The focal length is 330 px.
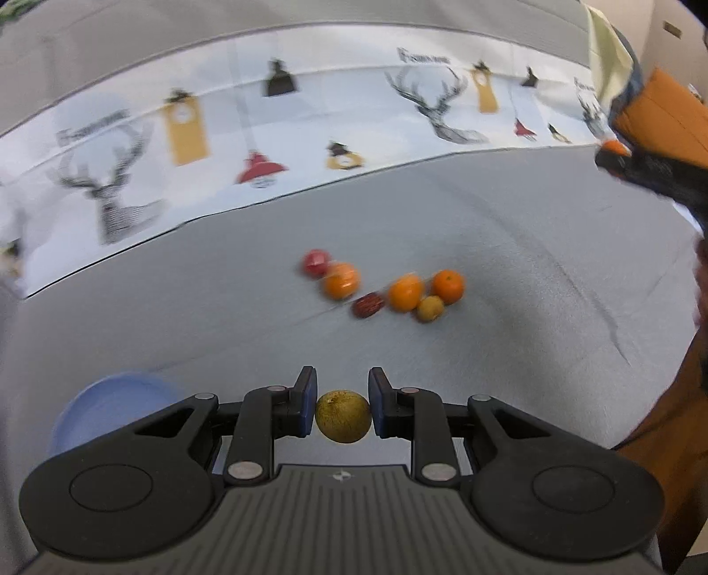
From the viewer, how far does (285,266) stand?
380 millimetres

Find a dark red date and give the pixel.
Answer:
(368, 304)

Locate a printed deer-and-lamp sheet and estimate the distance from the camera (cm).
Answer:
(266, 128), 48.0 cm

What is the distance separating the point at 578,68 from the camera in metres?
0.597

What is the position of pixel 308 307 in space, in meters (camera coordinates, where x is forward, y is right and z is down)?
(0.347, -0.038, 0.014)

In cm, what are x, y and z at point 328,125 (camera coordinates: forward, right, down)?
(51.2, -2.7, -28.9)

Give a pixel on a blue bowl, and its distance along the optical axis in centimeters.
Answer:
[106,407], 25.1 centimeters

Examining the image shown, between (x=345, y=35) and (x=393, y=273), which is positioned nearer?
(x=393, y=273)

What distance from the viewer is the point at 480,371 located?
0.300m

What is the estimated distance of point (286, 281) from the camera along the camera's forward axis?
366mm

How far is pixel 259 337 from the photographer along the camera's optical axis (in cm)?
32.4

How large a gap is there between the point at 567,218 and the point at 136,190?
0.710 m

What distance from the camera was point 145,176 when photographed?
16.92 inches

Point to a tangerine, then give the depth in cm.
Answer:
[448,286], 34.0 cm

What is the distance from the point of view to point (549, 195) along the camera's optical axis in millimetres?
488

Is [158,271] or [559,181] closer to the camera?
[158,271]

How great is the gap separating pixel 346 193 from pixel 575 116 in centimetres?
78.2

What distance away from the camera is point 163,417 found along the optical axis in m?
0.077

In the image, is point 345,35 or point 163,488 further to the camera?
point 345,35

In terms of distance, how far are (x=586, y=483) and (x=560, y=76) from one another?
988 millimetres

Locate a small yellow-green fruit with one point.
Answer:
[343, 417]

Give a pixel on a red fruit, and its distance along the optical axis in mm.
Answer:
(315,262), 356 mm

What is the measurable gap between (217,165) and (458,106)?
0.487 meters
